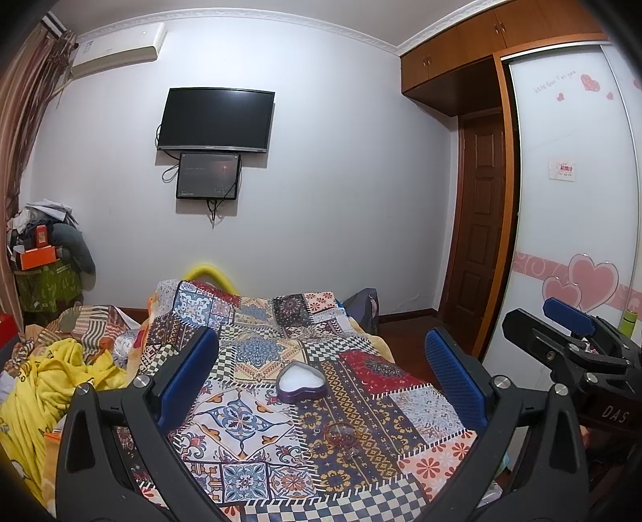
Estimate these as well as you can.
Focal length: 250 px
How much distance lies between pixel 303,150 and the jewelry near 341,436, point to point?
~5.3 ft
Which is closest to the camera between the heart-shaped box near 301,382 and the jewelry near 341,436?
the jewelry
Pixel 482,201 — depth?
~5.7 ft
what's the real distance the bed near 421,410 to pixel 389,121
~6.5 ft
Order the bed near 421,410 and pixel 389,121 by distance to the camera: which is closest?
the bed near 421,410
